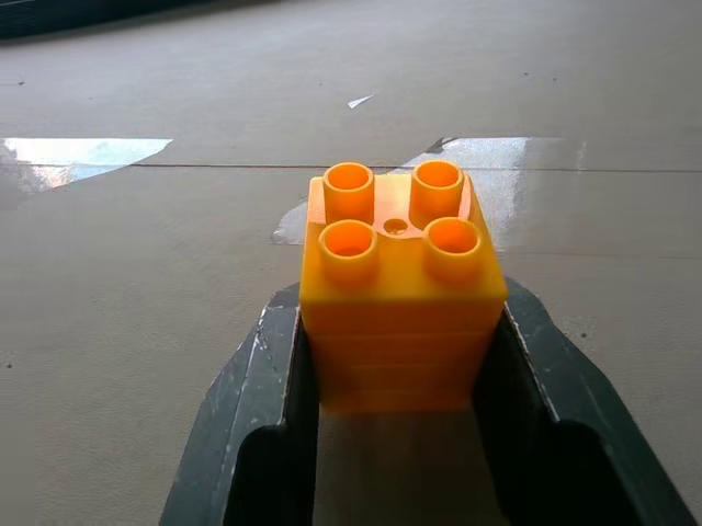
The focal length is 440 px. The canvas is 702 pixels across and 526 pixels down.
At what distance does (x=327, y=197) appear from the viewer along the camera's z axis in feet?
0.264

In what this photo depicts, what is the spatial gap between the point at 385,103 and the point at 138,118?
0.437ft

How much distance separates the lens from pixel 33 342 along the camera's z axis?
0.402 ft

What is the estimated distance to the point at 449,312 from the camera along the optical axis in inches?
2.69

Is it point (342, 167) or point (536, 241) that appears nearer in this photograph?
point (342, 167)

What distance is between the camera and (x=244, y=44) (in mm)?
286

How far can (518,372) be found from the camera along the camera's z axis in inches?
2.54

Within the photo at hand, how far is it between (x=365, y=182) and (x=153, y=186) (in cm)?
13.4

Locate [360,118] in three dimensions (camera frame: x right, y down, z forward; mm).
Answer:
(4, -67, 200)

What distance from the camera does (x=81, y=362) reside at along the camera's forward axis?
0.377ft

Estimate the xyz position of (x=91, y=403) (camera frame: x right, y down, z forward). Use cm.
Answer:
(-6.3, 3.4, 10.4)

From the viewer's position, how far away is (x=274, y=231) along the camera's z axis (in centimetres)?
14.8

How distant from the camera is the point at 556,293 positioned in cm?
10.9

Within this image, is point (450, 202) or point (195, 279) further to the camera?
point (195, 279)

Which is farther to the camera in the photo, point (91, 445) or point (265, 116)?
point (265, 116)

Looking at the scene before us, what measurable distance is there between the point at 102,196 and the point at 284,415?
16.4 centimetres

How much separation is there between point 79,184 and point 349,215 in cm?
16.7
